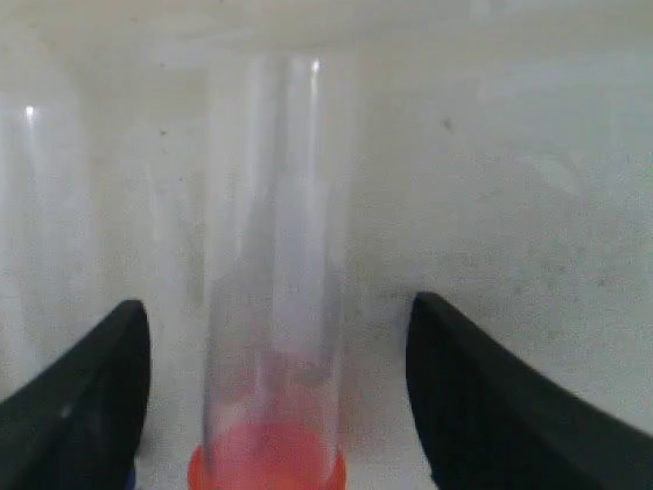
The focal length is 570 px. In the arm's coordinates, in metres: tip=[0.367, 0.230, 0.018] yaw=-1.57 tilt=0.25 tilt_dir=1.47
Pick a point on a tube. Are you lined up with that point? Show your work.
Tube: at (274, 223)
Spot straight below the gripper: (283, 318)
Error right in the picture ≈ -0.003 m
Error up in the picture ≈ 0.022 m
Picture right, in the arm's axes = (cos(yaw), sin(yaw)) = (cos(-1.57), sin(-1.57)) = (0.001, -1.000)
Picture up, in the arm's axes = (-sin(yaw), cos(yaw)) = (1.000, 0.001)
Move = error right · picture right + error up · picture up = -0.003 · (0.001, -1.000) + 0.022 · (1.000, 0.001) = (0.022, 0.003) m
Target = tip + move = (0.367, 0.230) + (0.022, 0.003) = (0.389, 0.233) m
Length of the move = √(0.022² + 0.003²) = 0.022 m
Lined up (within 0.02 m)? 0.022 ≥ 0.02, so no
